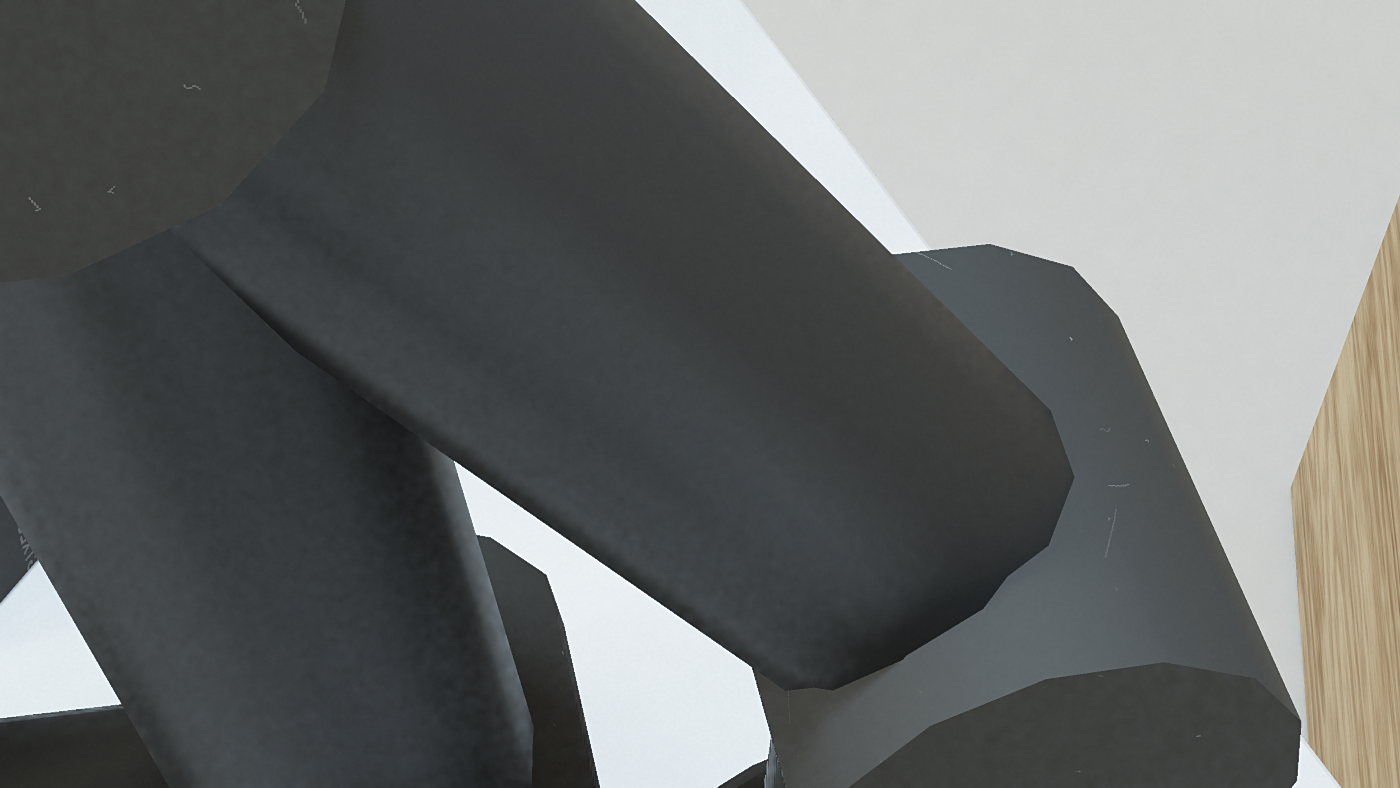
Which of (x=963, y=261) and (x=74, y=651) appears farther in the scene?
(x=74, y=651)

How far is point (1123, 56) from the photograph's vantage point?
1713mm

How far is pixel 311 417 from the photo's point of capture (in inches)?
10.21

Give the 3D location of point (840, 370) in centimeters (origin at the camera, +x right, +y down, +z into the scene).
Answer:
(1.6, -0.3, 26.9)

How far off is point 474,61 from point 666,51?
34mm

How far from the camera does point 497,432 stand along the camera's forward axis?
255 millimetres

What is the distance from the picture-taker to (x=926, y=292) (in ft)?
0.966

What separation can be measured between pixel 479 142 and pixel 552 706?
0.541 ft

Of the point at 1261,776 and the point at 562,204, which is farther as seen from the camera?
the point at 1261,776

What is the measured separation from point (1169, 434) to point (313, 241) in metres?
0.154

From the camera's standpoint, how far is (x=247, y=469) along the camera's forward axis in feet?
0.844

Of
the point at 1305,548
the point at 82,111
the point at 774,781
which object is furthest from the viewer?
the point at 1305,548

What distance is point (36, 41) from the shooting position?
18.9 cm

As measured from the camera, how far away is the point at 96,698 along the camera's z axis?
1.559 ft

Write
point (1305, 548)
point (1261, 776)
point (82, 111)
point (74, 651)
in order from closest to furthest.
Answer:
point (82, 111)
point (1261, 776)
point (74, 651)
point (1305, 548)

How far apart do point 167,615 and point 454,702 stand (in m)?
0.052

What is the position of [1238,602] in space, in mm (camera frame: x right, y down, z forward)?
(70, 27, 317)

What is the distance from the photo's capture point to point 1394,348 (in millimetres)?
1244

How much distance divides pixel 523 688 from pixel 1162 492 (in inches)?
4.20

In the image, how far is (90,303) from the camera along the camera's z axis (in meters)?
0.231

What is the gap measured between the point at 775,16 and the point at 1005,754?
1.454 m

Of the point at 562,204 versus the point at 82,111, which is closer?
the point at 82,111

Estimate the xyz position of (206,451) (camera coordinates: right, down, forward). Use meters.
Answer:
(-0.051, 0.006, 0.253)
